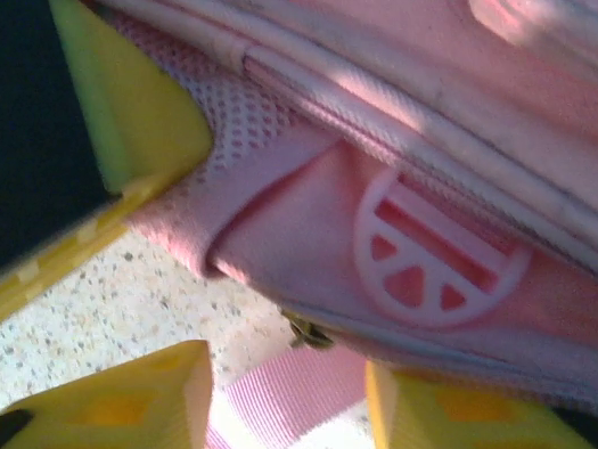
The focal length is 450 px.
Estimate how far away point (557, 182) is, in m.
0.073
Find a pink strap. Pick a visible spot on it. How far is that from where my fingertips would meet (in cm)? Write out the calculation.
Where the fingertips would meet: pixel (288, 363), depth ≈ 9.3 cm
Pink strap: pixel (304, 386), depth ≈ 14.8 cm
Ahead = object depth - fingertip depth = 14.8 - 9.3 = 5.5 cm
Right of the fingertips ≈ 0.6 cm
Down from the fingertips ≈ 2.8 cm
Straight-line distance = √(ahead² + right² + down²) = √(5.5² + 0.6² + 2.8²) = 6.2 cm
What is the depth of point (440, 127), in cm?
7.8
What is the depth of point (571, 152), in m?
0.074
